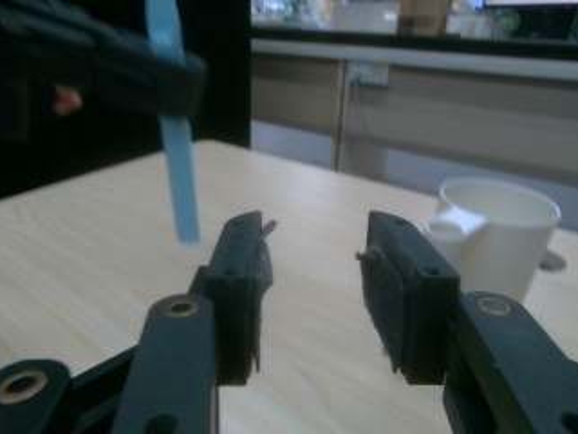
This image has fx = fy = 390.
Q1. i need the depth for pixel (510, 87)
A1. Roughly 130.8 centimetres.

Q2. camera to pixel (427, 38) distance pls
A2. Roughly 98.7 centimetres.

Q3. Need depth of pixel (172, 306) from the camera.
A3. Roughly 7.0 centimetres.

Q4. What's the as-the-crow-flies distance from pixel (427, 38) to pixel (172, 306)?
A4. Roughly 109.1 centimetres.

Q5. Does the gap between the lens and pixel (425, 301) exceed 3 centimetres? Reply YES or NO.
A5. YES.

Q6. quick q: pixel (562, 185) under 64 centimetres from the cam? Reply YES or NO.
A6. NO.

